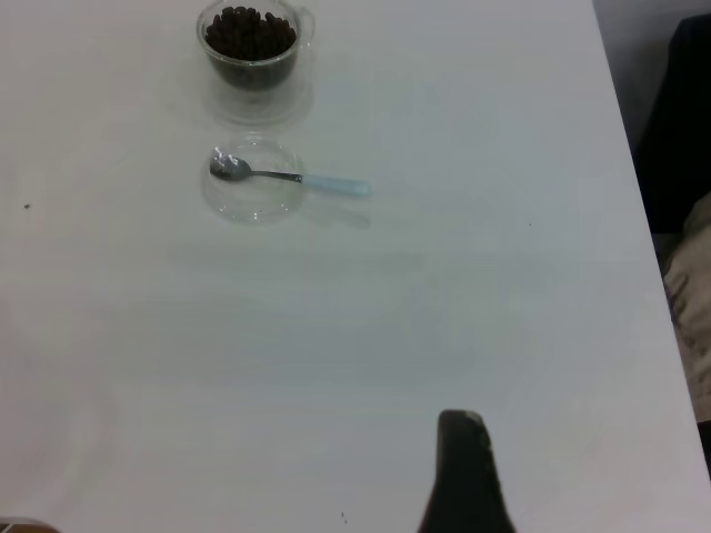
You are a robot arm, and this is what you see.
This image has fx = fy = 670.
<question>how far away is the spot at pixel column 104, row 249 from the camera in this shot
[millimeters]</question>
<answer>520 mm</answer>
<question>how far away is the spot at pixel column 429, row 440 from the camera in this shot
[millimeters]</question>
<answer>460 mm</answer>
<question>how far away is the spot at pixel column 61, row 208 from the camera in this shot
[millimeters]</question>
<answer>536 mm</answer>
<question>how far away is the spot at pixel column 252, row 122 from the camera in this shot
[millimeters]</question>
<answer>594 mm</answer>
<question>how far away is the spot at pixel column 159, row 278 from the camera in this shot
[millimeters]</question>
<answer>511 mm</answer>
